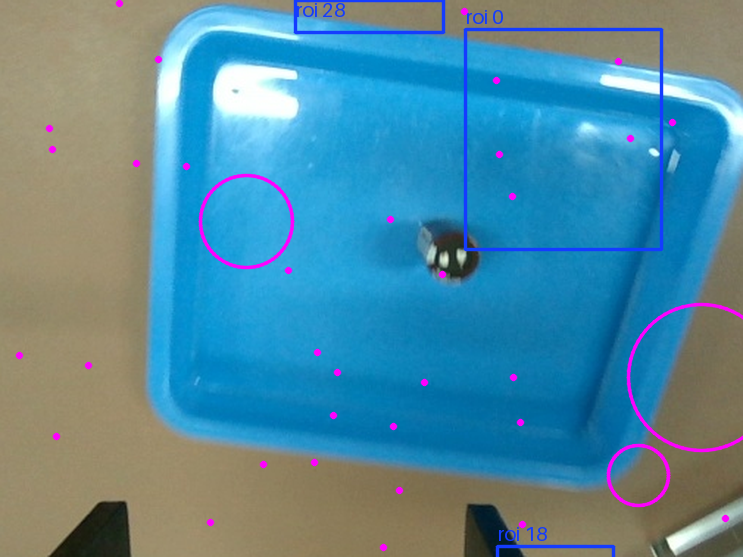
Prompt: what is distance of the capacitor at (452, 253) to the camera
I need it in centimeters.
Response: approximately 31.7 cm

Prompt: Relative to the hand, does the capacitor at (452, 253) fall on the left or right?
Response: right

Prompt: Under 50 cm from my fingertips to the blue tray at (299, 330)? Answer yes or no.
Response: yes

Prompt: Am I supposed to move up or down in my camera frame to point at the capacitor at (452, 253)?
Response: up

